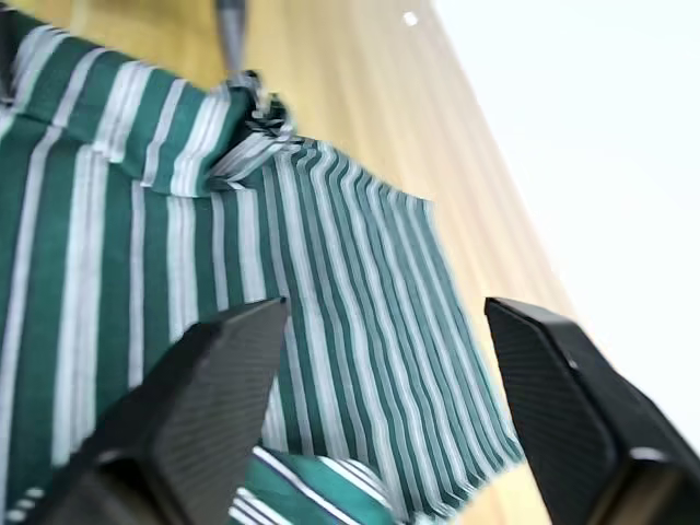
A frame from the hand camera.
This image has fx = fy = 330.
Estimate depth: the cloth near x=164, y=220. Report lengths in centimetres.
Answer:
17.6 centimetres
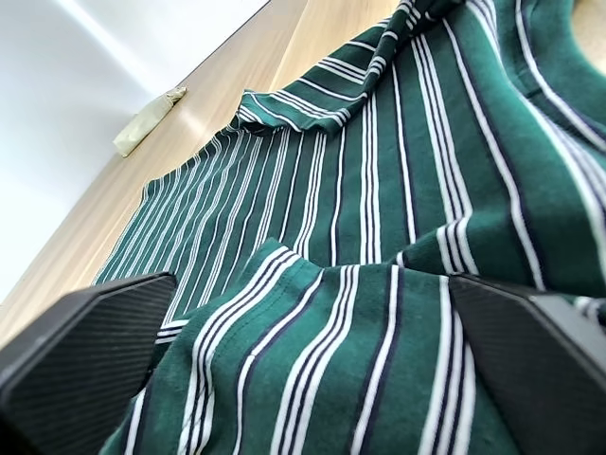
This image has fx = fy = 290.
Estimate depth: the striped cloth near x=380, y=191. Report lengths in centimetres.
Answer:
14.9 centimetres
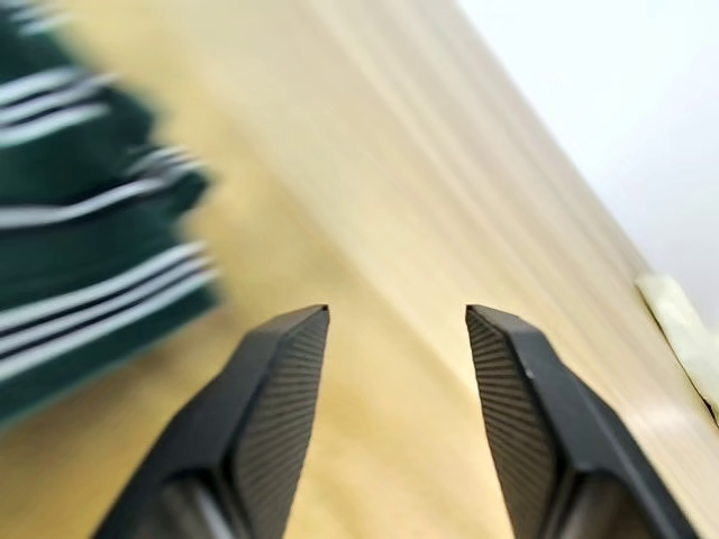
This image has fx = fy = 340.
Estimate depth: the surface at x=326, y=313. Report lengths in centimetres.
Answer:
9.7 centimetres
